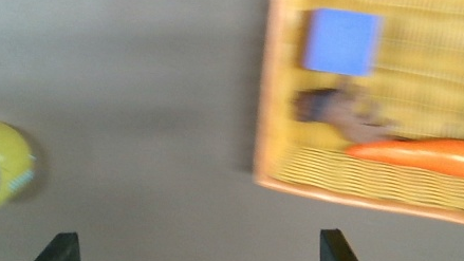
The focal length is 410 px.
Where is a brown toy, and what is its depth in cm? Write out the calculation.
Location: (335, 107)
Edge pixels: (305, 91), (394, 128)
Apparent span = √((394 - 305)² + (128 - 91)²) = 96 px
Physical span ≈ 10.9 cm
Depth = focal length · physical span / apparent span = 410 · 10.9 / 96 = 46.6 cm
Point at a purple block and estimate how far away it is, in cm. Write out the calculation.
Location: (342, 36)
Edge pixels: (308, 36), (375, 47)
Apparent span = √((375 - 308)² + (47 - 36)²) = 68 px
Physical span ≈ 6.6 cm
Depth = focal length · physical span / apparent span = 410 · 6.6 / 68 = 39.8 cm
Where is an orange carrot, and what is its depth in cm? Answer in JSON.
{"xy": [457, 157], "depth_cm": 44.1}
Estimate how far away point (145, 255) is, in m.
0.55
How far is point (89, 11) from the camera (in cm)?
49.6
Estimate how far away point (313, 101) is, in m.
0.45
